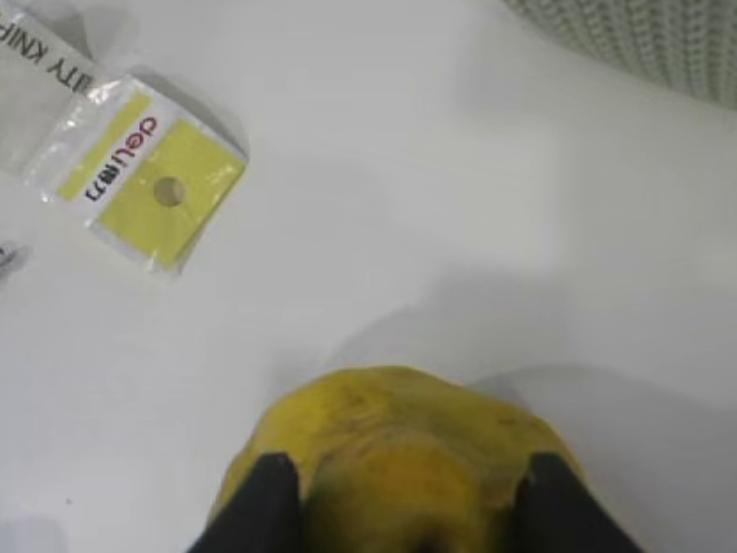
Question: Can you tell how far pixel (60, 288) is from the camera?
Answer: 232 mm

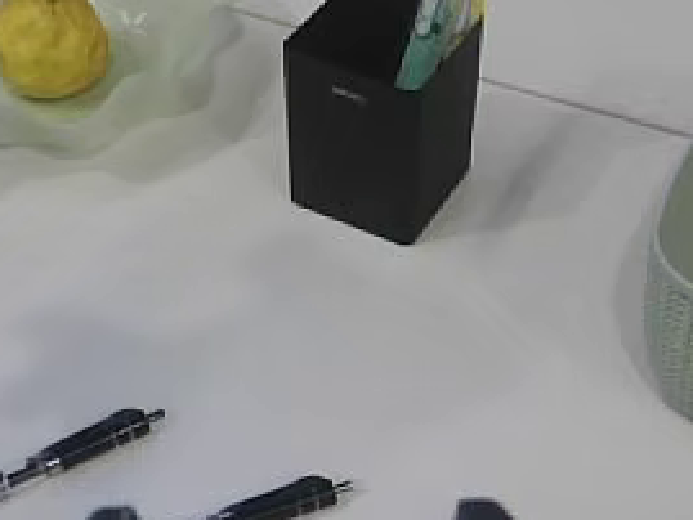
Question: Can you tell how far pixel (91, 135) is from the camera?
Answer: 702 mm

